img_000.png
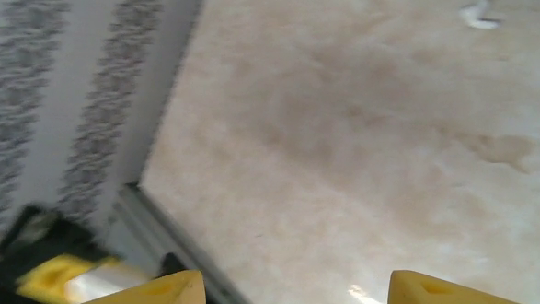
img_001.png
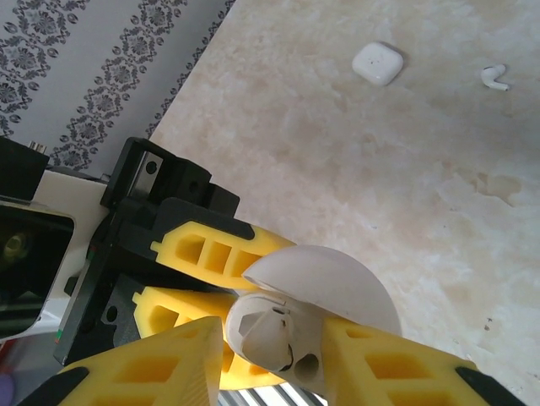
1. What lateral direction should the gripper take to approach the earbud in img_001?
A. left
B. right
B
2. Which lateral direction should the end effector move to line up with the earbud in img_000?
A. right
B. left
A
